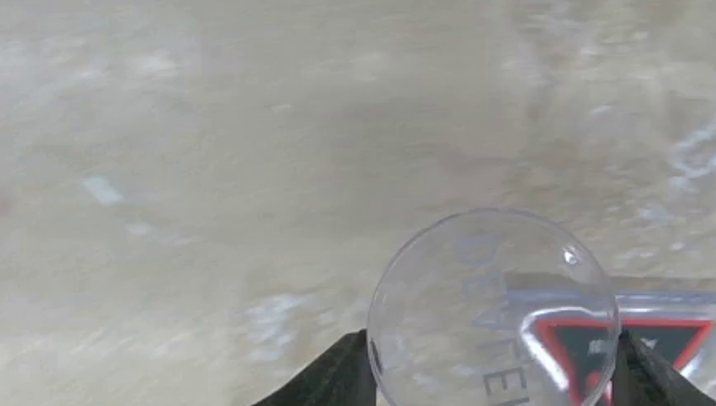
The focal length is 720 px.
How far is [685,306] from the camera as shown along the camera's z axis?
201 mm

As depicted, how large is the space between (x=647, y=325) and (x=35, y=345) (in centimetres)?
18.1

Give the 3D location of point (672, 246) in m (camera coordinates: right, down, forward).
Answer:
(0.092, 0.012, 0.198)

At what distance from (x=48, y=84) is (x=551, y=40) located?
0.13 meters

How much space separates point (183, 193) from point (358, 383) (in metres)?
0.11

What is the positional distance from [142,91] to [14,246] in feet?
0.19

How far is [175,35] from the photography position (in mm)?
203

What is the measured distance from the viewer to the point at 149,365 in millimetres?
225

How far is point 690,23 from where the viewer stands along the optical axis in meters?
0.18

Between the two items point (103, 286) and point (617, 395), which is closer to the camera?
point (617, 395)

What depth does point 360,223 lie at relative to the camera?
208 millimetres

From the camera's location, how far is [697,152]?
0.629ft

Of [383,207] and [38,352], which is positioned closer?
[383,207]

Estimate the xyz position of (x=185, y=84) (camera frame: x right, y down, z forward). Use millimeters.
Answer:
(-44, -31, 206)

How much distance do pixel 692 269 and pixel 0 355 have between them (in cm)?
20.5

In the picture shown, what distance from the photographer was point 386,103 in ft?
0.66

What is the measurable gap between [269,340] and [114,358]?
0.05 metres

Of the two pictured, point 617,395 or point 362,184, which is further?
point 362,184

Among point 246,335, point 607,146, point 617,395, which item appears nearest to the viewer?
point 617,395

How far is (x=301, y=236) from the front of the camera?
21.1cm

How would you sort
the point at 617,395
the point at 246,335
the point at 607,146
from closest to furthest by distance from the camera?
1. the point at 617,395
2. the point at 607,146
3. the point at 246,335

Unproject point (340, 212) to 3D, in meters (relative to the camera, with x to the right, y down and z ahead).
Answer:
(-0.004, 0.003, 0.208)

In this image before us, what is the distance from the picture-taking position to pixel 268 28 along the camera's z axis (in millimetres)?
200
